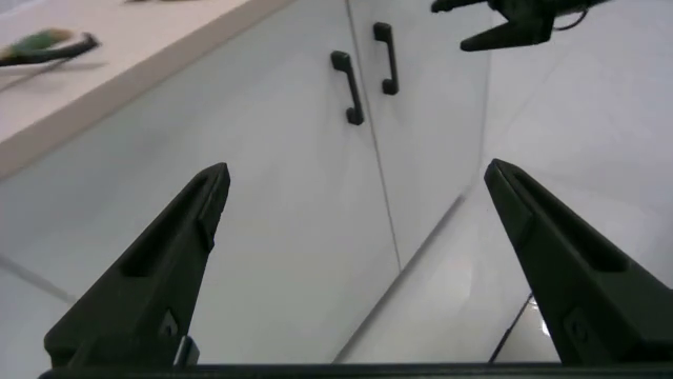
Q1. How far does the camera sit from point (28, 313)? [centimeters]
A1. 28.0 centimeters.

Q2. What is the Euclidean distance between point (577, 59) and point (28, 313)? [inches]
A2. 70.6 inches.

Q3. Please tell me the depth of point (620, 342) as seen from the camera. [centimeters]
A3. 7.0 centimeters.

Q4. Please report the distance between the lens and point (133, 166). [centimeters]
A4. 29.7 centimeters.

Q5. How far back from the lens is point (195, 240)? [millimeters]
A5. 98 millimeters.

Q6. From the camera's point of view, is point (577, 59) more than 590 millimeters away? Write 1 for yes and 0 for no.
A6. 1

